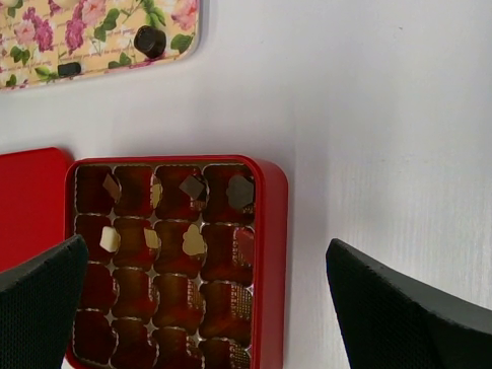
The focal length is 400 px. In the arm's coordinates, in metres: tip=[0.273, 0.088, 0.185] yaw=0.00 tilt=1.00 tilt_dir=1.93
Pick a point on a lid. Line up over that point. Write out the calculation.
Lid: at (15, 189)
Going straight down, the gripper lands at: (319, 229)
Offset right in the image ≈ -0.353 m
Offset up in the image ≈ 0.039 m
Image right, in the arm's axes = (cos(yaw), sin(yaw)) = (cos(0.00), sin(0.00)) = (1.000, 0.000)
Image up, in the arm's axes = (-sin(yaw), cos(yaw)) = (0.000, 1.000)
Move = offset right * image right + offset up * image up = -0.353 * (1.000, 0.000) + 0.039 * (0.000, 1.000) = (-0.353, 0.039) m
New position = tip + move = (0.273, 0.088) + (-0.353, 0.039) = (-0.080, 0.127) m
Length of the move = sqrt((-0.353)^2 + 0.039^2) = 0.355 m
Already lined up (within 0.02 m)? 0.355 >= 0.02, so no
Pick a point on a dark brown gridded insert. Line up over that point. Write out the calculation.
Dark brown gridded insert: at (164, 320)
Going straight down, the gripper lands at: (319, 229)
Offset right in the image ≈ -0.113 m
Offset up in the image ≈ -0.074 m
Image right, in the arm's axes = (cos(yaw), sin(yaw)) = (cos(0.00), sin(0.00)) = (1.000, 0.000)
Image up, in the arm's axes = (-sin(yaw), cos(yaw)) = (0.000, 1.000)
Move = offset right * image right + offset up * image up = -0.113 * (1.000, 0.000) + (-0.074) * (0.000, 1.000) = (-0.113, -0.074) m
New position = tip + move = (0.273, 0.088) + (-0.113, -0.074) = (0.160, 0.014) m
Length of the move = sqrt((-0.113)^2 + (-0.074)^2) = 0.135 m
Already lined up (within 0.02 m)? 0.135 >= 0.02, so no
